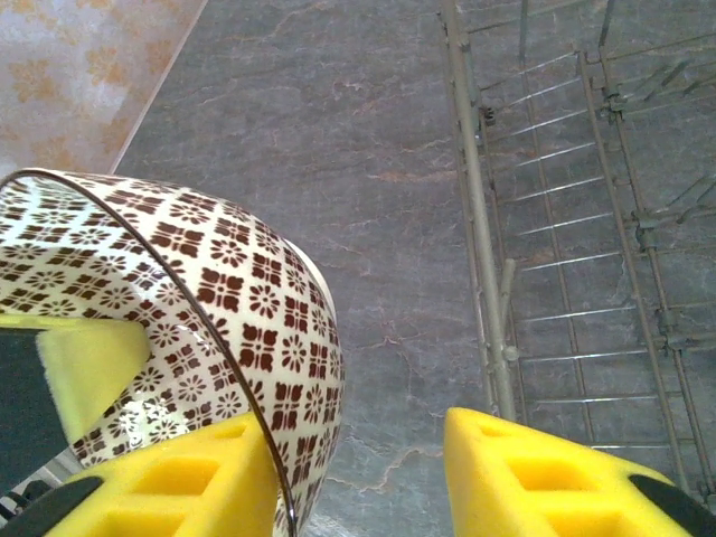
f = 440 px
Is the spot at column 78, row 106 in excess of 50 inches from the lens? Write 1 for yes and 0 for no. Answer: 0
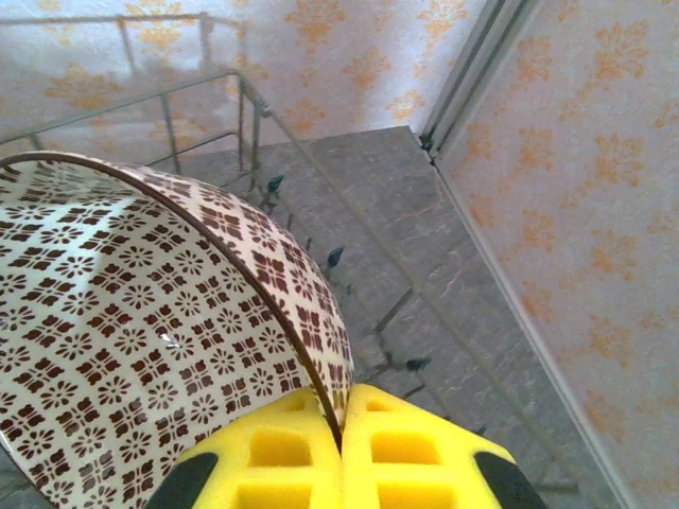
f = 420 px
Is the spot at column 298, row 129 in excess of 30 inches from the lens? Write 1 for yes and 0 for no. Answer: 0
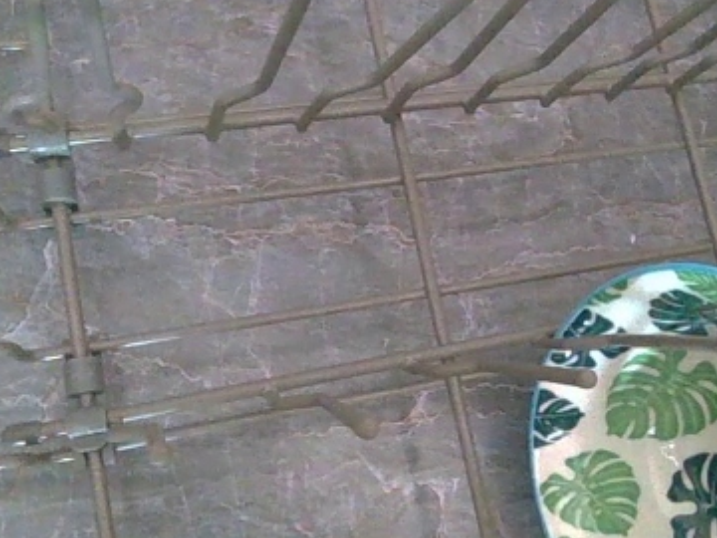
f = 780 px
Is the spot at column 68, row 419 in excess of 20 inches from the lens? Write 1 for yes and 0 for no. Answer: 0
